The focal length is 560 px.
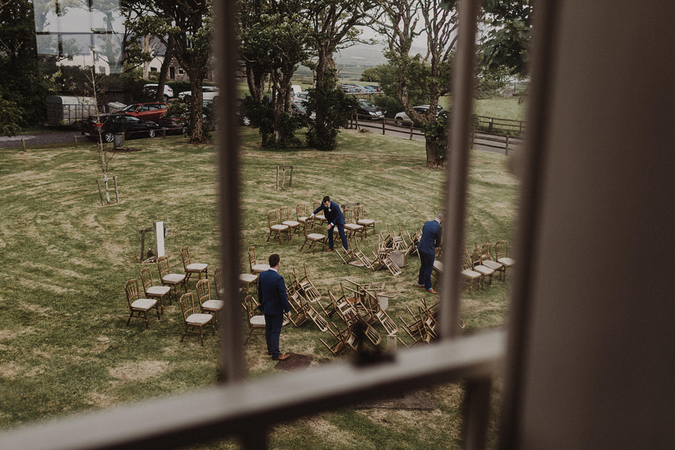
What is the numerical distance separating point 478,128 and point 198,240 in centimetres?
1204

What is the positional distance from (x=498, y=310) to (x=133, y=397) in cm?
630

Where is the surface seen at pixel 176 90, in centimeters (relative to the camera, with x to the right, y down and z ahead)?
(-1011, -844, 3531)

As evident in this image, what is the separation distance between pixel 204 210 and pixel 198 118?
8.68 meters

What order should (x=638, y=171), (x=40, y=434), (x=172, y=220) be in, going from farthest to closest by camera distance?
(x=172, y=220) → (x=638, y=171) → (x=40, y=434)

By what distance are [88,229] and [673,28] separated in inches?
549

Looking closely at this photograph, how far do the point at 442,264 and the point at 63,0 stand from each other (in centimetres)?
2754

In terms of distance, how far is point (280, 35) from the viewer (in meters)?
19.7

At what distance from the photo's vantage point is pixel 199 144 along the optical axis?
23.4m

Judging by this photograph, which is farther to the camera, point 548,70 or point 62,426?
point 548,70

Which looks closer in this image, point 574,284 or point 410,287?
point 574,284

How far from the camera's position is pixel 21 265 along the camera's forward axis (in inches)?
431

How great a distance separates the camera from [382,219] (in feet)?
47.6

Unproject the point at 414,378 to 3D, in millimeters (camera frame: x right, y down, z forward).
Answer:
(127, 251, 920)

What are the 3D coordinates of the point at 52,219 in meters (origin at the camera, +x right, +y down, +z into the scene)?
(-7.18, -0.14, 14.12)

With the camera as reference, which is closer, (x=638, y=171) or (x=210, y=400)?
(x=210, y=400)

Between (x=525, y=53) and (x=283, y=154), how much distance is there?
21.7 m

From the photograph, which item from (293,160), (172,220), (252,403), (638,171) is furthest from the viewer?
(293,160)

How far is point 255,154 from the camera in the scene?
2158 cm

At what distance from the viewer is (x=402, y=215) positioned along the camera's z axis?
1487 cm

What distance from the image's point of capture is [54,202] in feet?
51.2

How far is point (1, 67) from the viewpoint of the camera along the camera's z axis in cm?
2455

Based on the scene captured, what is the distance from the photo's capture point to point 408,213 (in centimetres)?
1505
